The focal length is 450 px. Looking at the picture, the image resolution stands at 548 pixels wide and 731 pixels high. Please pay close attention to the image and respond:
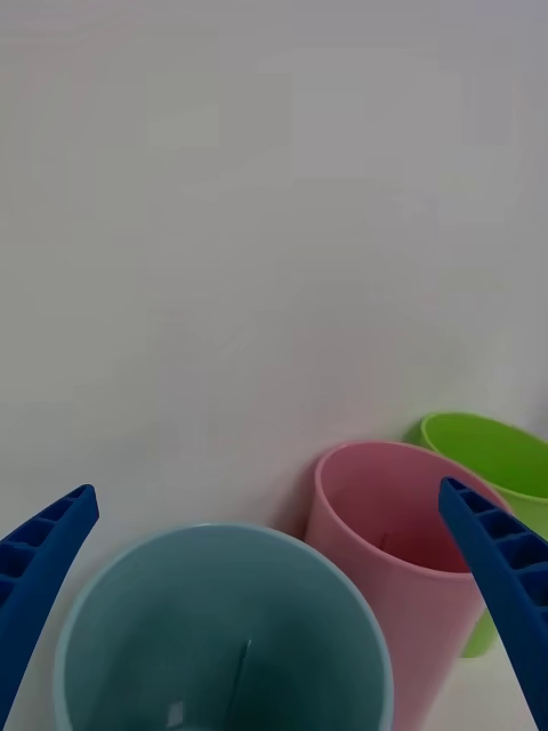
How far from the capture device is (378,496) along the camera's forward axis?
46.2 centimetres

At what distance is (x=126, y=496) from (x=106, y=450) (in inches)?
1.59

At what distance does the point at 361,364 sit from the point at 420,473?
0.135 meters

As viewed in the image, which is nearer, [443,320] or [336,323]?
[336,323]

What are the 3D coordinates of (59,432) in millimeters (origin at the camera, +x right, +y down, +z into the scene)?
(-114, 35, 240)

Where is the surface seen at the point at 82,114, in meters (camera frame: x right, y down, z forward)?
(-0.083, -0.111, 0.194)

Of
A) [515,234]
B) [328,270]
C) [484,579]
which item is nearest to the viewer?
[484,579]

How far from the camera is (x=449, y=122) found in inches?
13.87

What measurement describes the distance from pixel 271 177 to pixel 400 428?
0.326 meters

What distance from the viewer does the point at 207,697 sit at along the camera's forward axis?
33.2cm

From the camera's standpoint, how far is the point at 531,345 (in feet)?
2.132

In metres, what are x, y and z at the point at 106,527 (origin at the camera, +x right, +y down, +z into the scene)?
(-0.106, 0.102, 0.285)

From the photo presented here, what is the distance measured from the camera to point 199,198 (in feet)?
0.796

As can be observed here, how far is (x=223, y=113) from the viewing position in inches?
9.21

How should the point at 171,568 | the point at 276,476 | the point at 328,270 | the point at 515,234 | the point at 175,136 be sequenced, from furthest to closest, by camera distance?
1. the point at 515,234
2. the point at 276,476
3. the point at 328,270
4. the point at 171,568
5. the point at 175,136

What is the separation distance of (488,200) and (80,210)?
1.251 feet

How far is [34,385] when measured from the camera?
0.223 m

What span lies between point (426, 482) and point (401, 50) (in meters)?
0.363

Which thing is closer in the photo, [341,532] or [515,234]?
[341,532]

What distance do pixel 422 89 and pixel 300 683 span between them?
42.2cm

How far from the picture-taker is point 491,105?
379 mm

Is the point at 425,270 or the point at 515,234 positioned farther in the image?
the point at 515,234

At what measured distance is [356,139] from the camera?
11.77 inches
